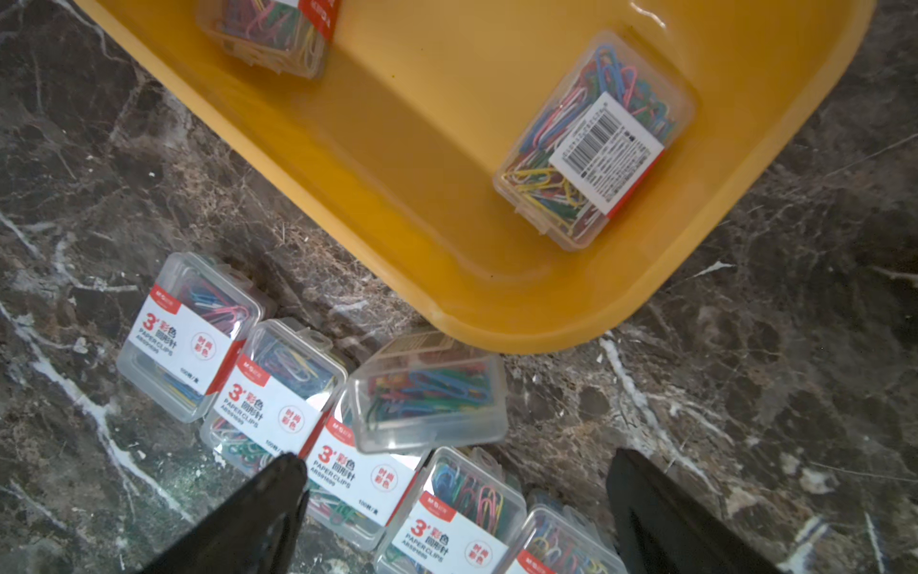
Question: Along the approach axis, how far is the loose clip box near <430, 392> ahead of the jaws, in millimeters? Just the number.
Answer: 20

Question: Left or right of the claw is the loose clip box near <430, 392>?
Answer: left

